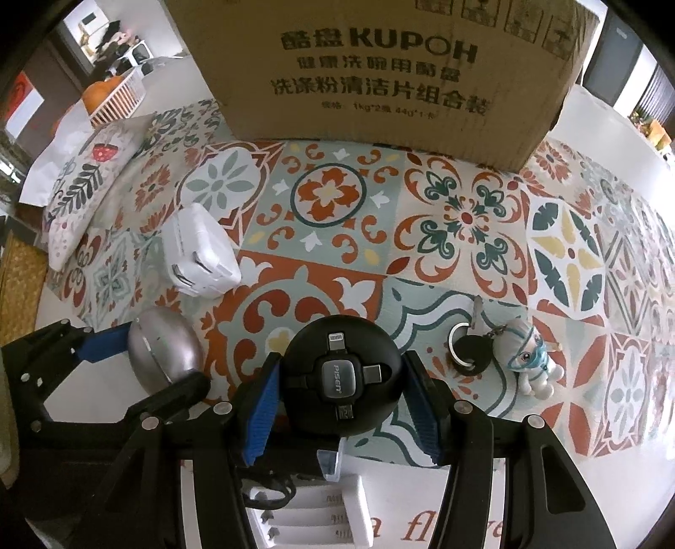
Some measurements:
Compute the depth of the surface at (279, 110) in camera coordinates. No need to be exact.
The range from the camera to the surface at (279, 110) is 0.15 m.
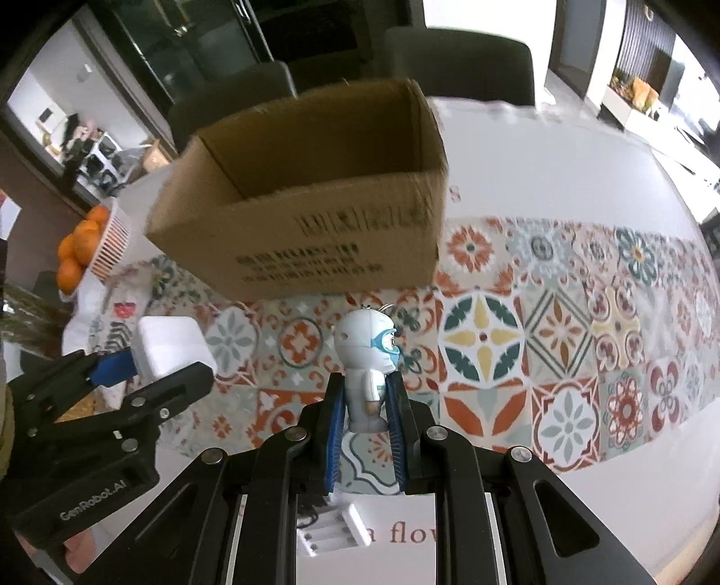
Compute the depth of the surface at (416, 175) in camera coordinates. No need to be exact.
The range from the camera to the surface at (416, 175) is 0.14 m.
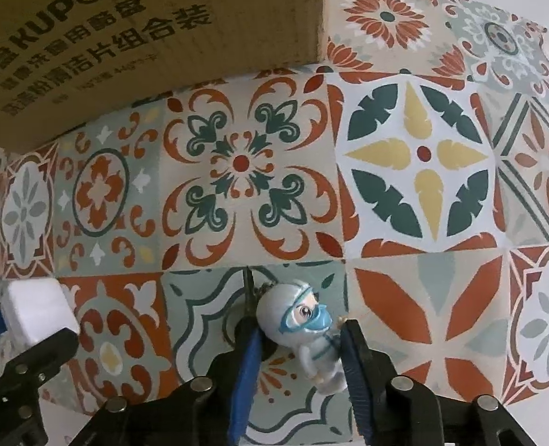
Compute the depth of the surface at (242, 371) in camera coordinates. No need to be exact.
The range from the camera to the surface at (242, 371) is 0.08 m.
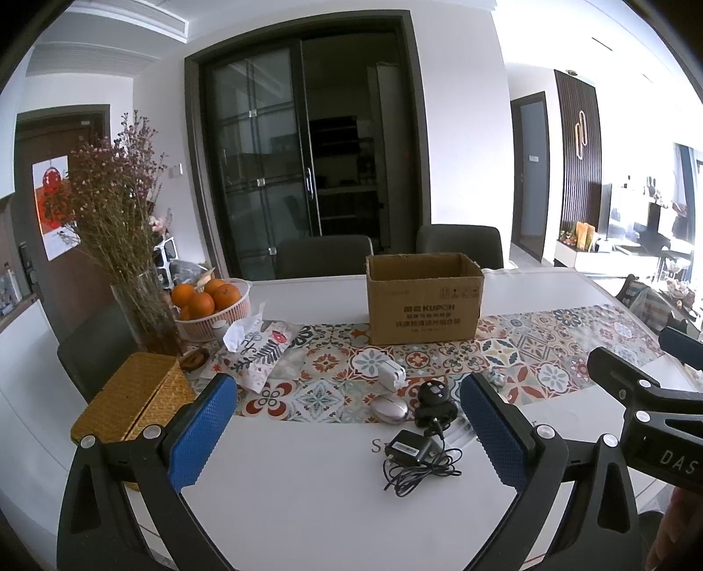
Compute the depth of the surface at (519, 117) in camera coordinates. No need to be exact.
The range from the camera to the surface at (519, 117) is 2.65 m.
